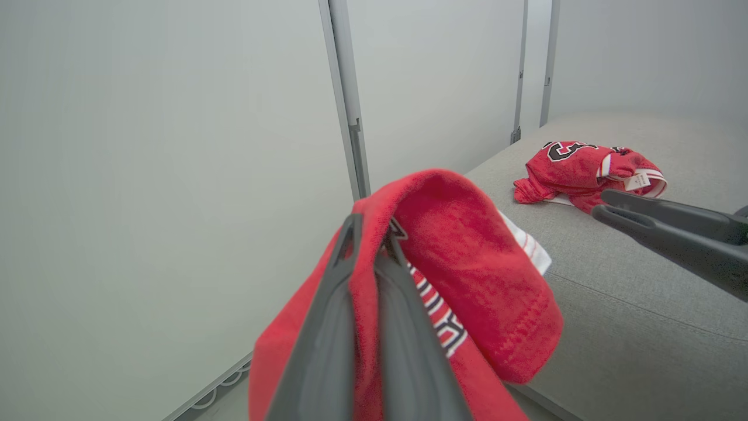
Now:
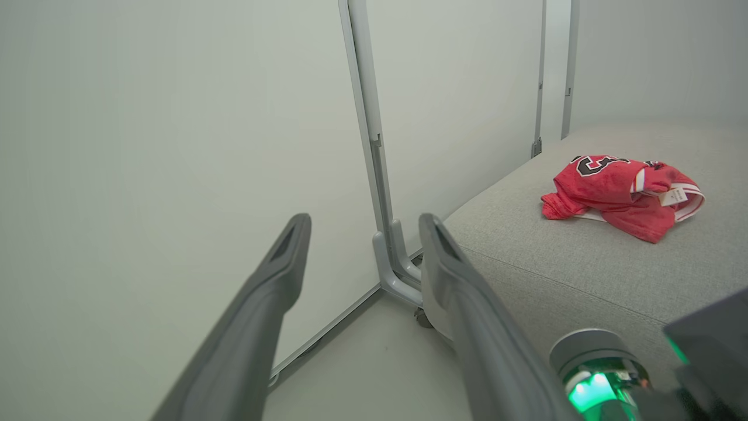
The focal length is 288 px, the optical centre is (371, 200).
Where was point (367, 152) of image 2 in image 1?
[346, 137]
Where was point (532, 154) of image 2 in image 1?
[510, 142]
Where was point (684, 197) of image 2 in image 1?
[647, 182]
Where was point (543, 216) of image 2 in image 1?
[515, 200]
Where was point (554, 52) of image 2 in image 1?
[535, 41]
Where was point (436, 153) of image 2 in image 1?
[416, 139]
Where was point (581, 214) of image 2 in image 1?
[550, 198]
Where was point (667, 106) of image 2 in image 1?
[641, 96]
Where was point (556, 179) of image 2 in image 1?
[528, 164]
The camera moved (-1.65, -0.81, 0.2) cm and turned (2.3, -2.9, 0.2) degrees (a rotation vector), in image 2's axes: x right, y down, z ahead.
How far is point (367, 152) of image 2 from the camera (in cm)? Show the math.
In image 1: (346, 137)
Lens distortion: small
With the camera's turn undone = (346, 137) rotated by (-2.3, 2.9, -0.2) degrees = (361, 149)
Parallax in x = 361 − 367 = -6 px, too small to triangulate
Depth by eye ≈ 72.0 cm
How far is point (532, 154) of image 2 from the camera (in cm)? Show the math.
In image 1: (510, 142)
Lens distortion: small
With the camera's turn undone = (510, 142) rotated by (-2.3, 2.9, -0.2) degrees = (527, 152)
Parallax in x = 527 − 532 = -5 px, too small to triangulate
Depth by eye ≈ 145.0 cm
